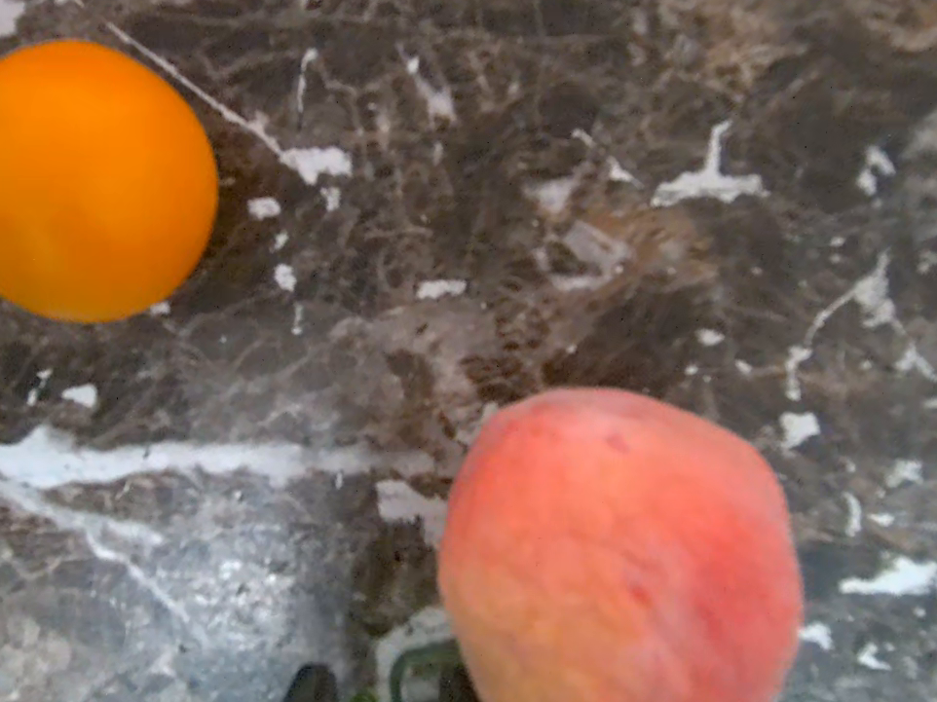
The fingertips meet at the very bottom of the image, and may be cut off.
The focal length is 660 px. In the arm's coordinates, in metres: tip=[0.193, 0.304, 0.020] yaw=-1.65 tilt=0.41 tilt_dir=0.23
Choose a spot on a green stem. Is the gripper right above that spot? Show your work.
Green stem: at (393, 697)
Spot straight below the gripper: (400, 654)
Gap right in the image ~ -0.001 m
Gap up in the image ~ -0.007 m
Image right, in the arm's axes = (cos(yaw), sin(yaw)) = (cos(-1.65), sin(-1.65)) = (-0.079, -0.997)
Image up, in the arm's axes = (-sin(yaw), cos(yaw)) = (0.997, -0.079)
Move = gap right * image right + gap up * image up = -0.001 * (-0.079, -0.997) + (-0.007) * (0.997, -0.079) = (-0.007, 0.002) m
Goal = tip + move = (0.193, 0.304) + (-0.007, 0.002) = (0.186, 0.306) m
Length of the move = sqrt((-0.007)**2 + 0.002**2) = 0.007 m
Lined up (within 0.02 m)? 0.007 < 0.02, so yes
